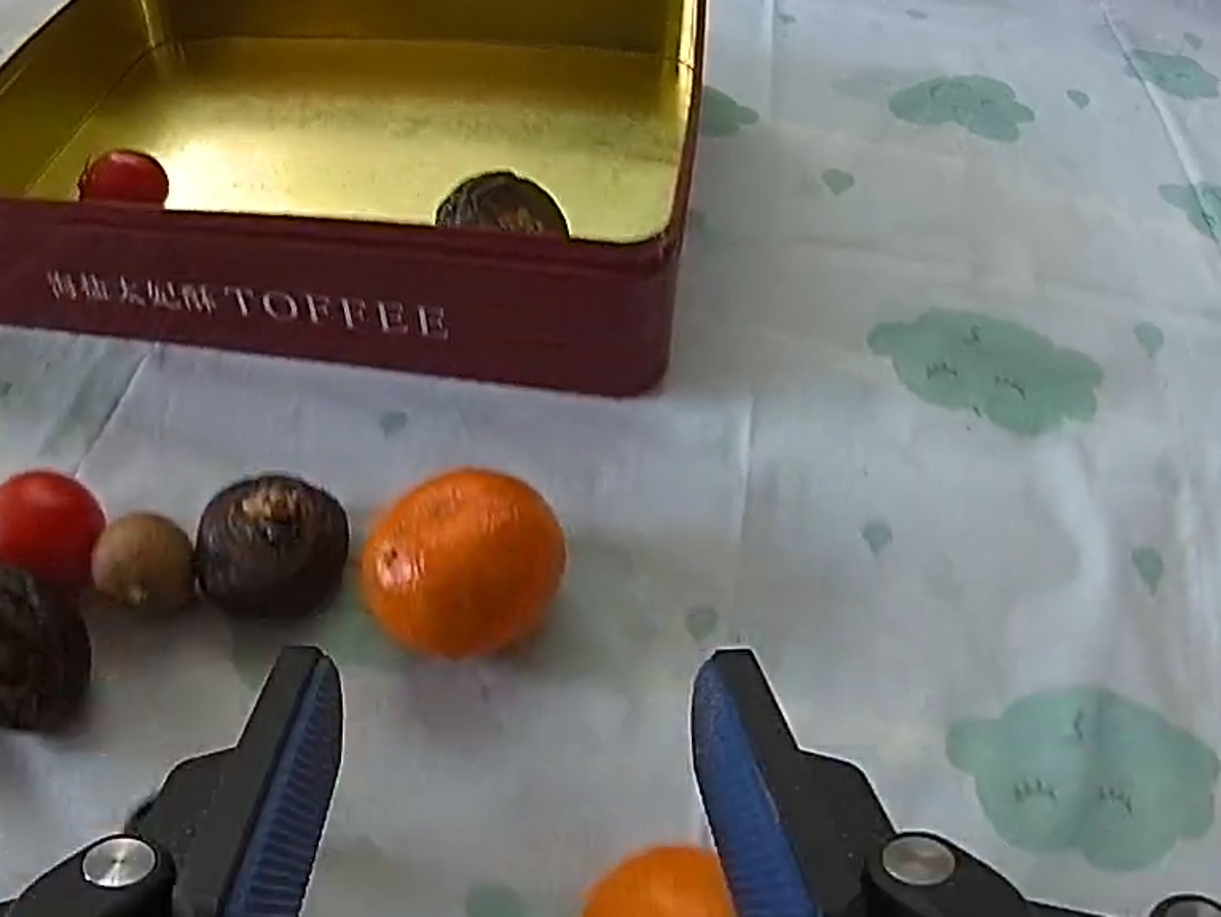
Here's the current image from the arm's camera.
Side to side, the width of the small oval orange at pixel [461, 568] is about 3.9 centimetres.
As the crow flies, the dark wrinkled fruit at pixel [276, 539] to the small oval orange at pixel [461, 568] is 4.6 centimetres.
